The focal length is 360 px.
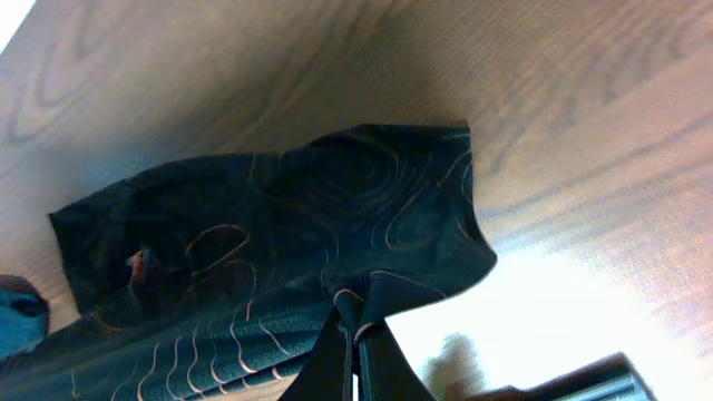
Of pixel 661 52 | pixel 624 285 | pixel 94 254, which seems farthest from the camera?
pixel 94 254

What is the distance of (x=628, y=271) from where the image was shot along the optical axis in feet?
1.037

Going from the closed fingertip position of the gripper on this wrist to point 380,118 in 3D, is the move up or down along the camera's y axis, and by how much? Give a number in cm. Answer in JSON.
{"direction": "up", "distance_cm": 11.6}

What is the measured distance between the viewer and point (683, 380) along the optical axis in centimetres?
31.6

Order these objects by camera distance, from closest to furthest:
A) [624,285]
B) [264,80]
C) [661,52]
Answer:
1. [661,52]
2. [624,285]
3. [264,80]

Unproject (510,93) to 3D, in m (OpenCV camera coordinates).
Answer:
(0.142, -0.095, 0.324)

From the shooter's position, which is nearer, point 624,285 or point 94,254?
point 624,285

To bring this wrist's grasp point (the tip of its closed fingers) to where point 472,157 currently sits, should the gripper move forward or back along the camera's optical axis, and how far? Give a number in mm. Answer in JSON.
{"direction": "forward", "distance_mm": 248}

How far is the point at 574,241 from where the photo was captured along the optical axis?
0.326m

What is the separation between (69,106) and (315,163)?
1.234 ft

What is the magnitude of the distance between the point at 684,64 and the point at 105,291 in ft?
2.261

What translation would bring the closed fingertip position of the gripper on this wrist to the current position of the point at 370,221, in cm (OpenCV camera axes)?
(1.8, -1.2, 28.6)

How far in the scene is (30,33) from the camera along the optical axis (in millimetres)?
495

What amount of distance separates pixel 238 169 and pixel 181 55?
154mm

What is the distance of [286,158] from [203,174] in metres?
0.116

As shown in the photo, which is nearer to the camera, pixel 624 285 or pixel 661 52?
pixel 661 52

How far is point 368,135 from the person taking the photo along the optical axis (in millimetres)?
368

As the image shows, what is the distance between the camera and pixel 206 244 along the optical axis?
44.8cm

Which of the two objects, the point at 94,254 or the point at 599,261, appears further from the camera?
the point at 94,254

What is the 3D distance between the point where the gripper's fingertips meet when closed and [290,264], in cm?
32.8

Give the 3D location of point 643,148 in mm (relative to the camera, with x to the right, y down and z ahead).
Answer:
(243, -42, 300)

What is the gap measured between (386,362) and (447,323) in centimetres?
34.1

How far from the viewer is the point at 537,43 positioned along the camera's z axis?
0.312 meters

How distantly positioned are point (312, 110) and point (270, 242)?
0.157 metres

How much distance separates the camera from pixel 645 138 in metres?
0.298

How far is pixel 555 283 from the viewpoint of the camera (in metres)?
0.336

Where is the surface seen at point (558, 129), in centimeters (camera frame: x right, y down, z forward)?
(18.1, -6.1, 31.7)
